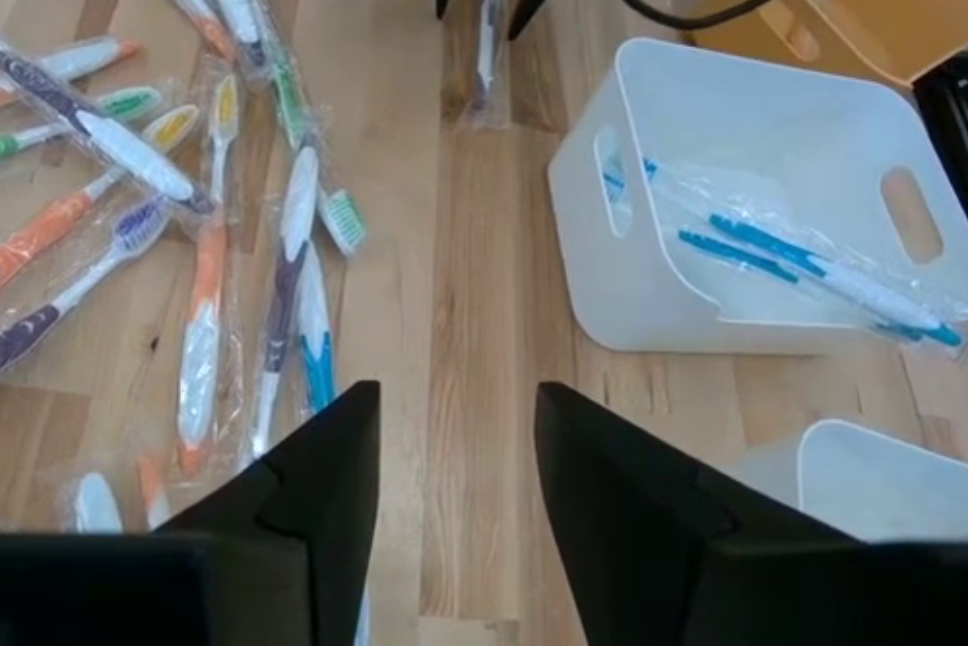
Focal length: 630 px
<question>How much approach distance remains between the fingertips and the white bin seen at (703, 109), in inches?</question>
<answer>Roughly 10.6 inches ahead of the tips.</answer>
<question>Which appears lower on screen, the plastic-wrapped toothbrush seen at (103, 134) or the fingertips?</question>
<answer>In the image, the fingertips appear lower than the plastic-wrapped toothbrush seen at (103, 134).</answer>
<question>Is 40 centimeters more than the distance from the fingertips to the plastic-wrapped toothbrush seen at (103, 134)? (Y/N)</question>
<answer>Y</answer>
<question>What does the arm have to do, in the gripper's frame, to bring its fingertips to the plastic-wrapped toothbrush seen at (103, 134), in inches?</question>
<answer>Move 5.4 inches to the left, 1.1 inches up and 7.1 inches forward.</answer>
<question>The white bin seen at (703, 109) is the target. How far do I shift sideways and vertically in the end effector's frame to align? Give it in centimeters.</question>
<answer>In the end effector's frame, pointing the fingers straight at the white bin seen at (703, 109) calls for a shift of 15.8 centimeters to the right and 3.3 centimeters up.</answer>
